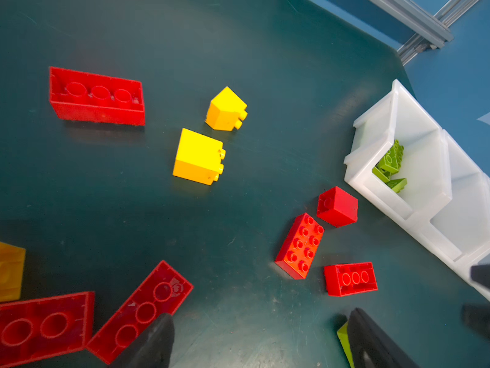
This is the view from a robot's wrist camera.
<question>If something were placed exactly halfway between the red cube at (338,205) and the smooth-faced red block at (87,97), would it appear to the right of the red cube at (338,205)?
a) yes
b) no</question>
<answer>b</answer>
<question>If the picture were rotated 90 degrees clockwise, would the red cube at (338,205) appear above or below the smooth-faced red block at (87,97)?
a) below
b) above</question>
<answer>a</answer>
